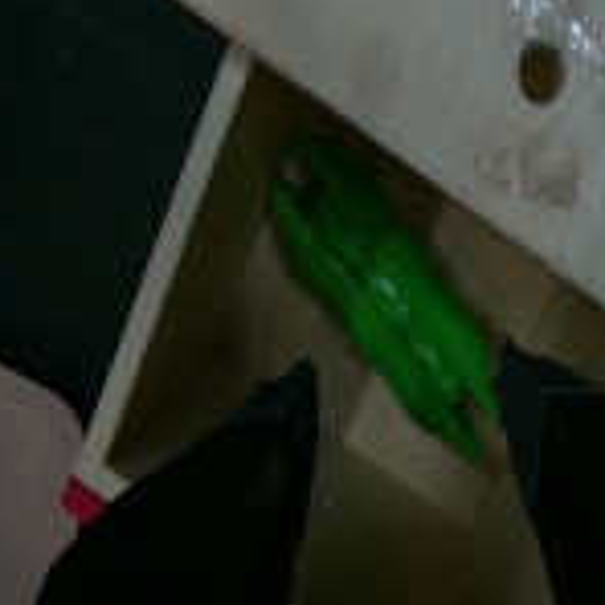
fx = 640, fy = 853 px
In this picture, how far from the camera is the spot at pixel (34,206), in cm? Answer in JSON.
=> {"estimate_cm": 22.1}
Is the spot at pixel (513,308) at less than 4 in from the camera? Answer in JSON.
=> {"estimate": false}
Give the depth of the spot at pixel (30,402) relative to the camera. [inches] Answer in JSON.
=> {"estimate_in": 9.1}
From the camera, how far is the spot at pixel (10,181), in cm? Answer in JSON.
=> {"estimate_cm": 22.2}
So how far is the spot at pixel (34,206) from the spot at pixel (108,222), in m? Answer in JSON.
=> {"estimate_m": 0.025}
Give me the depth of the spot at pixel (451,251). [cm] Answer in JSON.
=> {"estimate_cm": 20.3}
